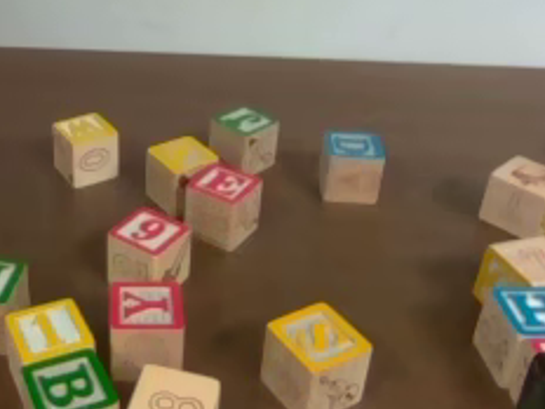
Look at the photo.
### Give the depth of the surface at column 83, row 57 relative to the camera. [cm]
59.9 cm

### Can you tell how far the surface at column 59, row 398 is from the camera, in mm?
276 mm

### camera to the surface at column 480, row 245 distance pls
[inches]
17.3 in

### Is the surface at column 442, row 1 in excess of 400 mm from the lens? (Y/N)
Y

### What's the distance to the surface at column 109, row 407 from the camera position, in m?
0.277 m

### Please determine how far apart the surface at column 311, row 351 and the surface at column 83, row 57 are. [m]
0.374 m

